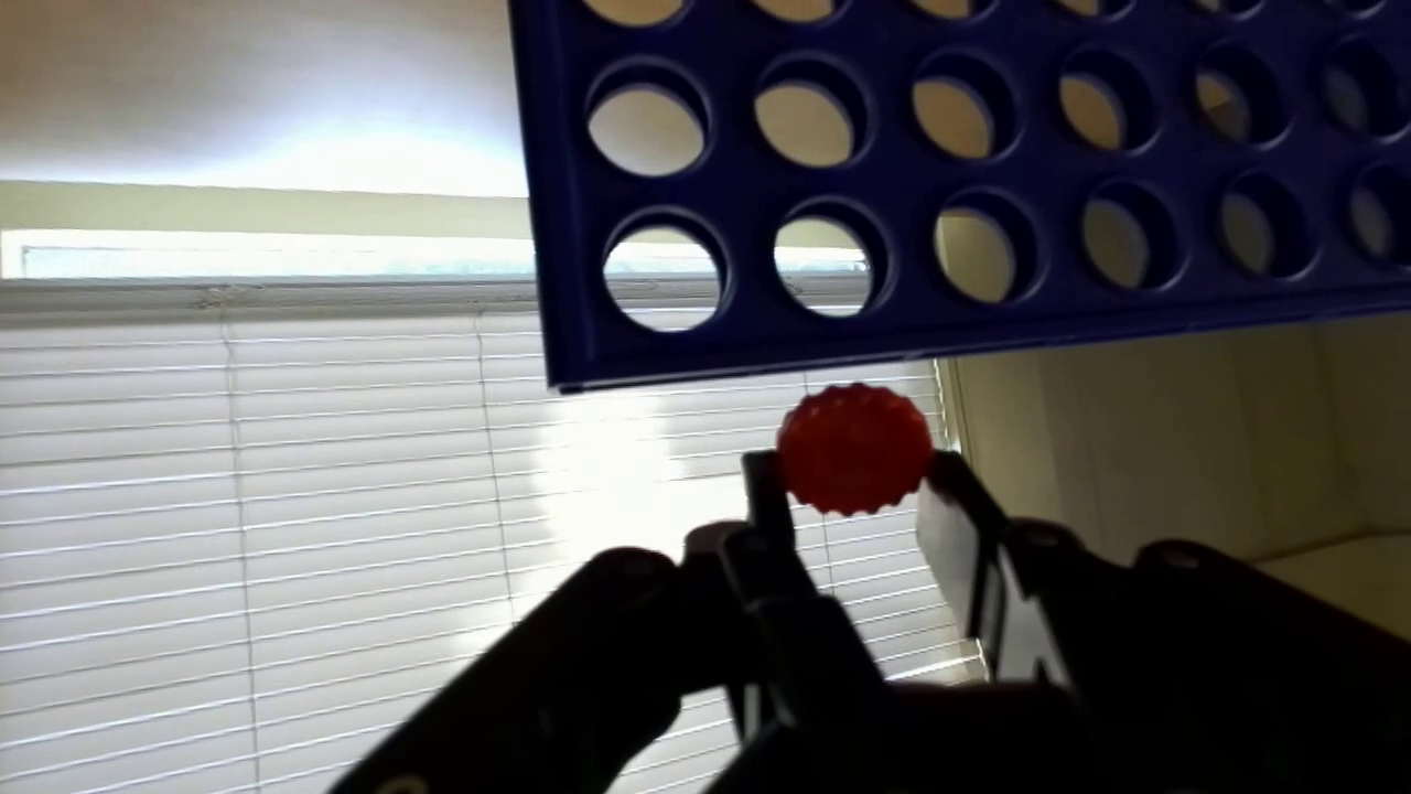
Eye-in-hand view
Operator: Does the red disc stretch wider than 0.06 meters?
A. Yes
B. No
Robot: B
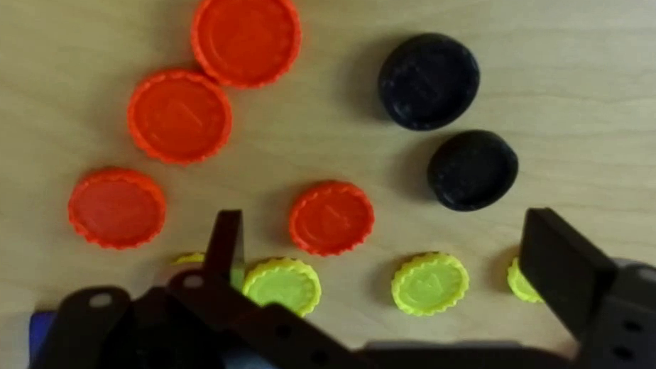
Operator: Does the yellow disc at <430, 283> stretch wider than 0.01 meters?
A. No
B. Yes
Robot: B
